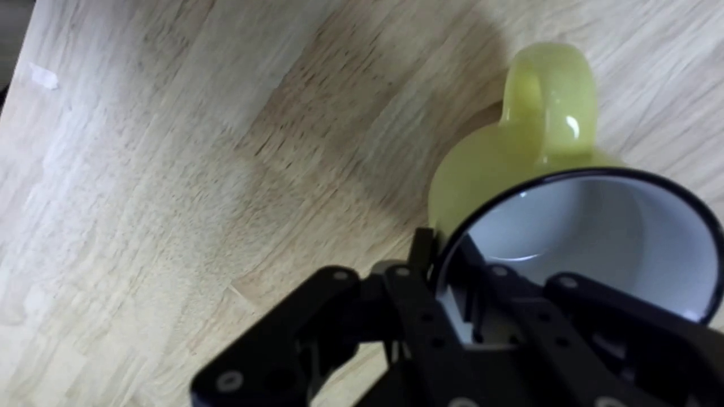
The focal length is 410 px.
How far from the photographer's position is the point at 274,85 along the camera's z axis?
0.227 metres

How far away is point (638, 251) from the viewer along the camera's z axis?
0.536 ft

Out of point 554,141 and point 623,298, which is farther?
point 554,141

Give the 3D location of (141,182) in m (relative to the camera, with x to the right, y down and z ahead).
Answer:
(-0.149, -0.015, 0.277)

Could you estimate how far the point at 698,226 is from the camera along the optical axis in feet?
0.423

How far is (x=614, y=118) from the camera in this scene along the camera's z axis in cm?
19.8

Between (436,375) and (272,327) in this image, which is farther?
(272,327)

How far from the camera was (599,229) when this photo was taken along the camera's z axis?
0.188m

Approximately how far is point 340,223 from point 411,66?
0.101 m

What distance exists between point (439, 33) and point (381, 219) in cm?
10.6

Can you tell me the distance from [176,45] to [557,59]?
0.644 feet

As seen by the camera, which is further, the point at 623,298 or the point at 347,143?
the point at 347,143

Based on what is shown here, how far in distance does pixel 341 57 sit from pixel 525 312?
0.161 m

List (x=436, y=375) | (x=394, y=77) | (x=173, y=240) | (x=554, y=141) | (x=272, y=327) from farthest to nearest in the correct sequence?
1. (x=173, y=240)
2. (x=394, y=77)
3. (x=554, y=141)
4. (x=272, y=327)
5. (x=436, y=375)

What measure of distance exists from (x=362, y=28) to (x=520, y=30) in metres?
0.074

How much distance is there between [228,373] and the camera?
0.282 ft

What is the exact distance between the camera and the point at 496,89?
7.99 inches

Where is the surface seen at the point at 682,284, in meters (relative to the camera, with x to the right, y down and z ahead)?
(0.109, 0.027, 0.143)

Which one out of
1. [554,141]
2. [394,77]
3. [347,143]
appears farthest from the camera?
[347,143]

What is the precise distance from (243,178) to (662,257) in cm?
21.5

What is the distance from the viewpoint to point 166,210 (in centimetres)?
28.2

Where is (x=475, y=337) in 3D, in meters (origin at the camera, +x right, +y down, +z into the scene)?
(0.036, 0.043, 0.135)

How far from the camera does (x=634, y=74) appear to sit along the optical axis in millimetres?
188
